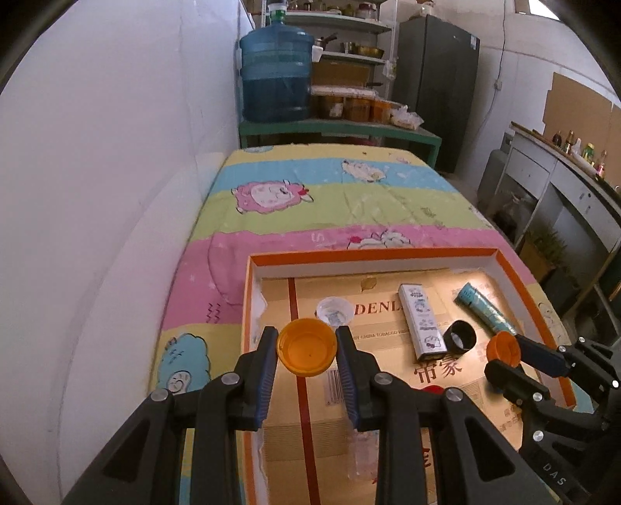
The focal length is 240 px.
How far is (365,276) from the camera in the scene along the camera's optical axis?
23.4 centimetres

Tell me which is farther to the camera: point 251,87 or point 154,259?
point 251,87

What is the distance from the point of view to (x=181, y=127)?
249 millimetres

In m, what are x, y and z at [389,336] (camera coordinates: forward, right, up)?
(0.185, 0.068, -0.054)

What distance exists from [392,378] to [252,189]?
14.07 inches

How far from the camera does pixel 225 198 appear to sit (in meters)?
0.346

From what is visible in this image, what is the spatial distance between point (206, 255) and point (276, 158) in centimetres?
31.4

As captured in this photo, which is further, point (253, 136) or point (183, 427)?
point (253, 136)

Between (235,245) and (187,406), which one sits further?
(235,245)

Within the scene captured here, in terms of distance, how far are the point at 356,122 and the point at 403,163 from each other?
433 millimetres

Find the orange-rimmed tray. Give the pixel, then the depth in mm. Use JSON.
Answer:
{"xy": [373, 255], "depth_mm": 221}

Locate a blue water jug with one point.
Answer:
(276,76)

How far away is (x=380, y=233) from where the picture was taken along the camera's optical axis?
0.289 meters

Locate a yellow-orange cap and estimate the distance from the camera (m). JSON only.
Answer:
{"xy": [307, 348], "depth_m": 0.121}

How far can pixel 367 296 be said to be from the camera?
0.217m

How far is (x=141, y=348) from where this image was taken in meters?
0.159

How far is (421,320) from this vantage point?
0.593 ft

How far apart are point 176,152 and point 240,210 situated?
4.96 inches

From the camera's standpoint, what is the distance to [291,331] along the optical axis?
124 mm

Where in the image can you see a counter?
(563,183)

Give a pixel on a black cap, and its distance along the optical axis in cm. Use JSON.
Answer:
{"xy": [460, 336], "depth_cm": 17.2}

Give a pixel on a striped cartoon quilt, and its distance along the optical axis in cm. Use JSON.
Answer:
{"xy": [330, 194], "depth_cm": 35.6}

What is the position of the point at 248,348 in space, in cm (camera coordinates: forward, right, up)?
(15.6, -4.1, -5.3)
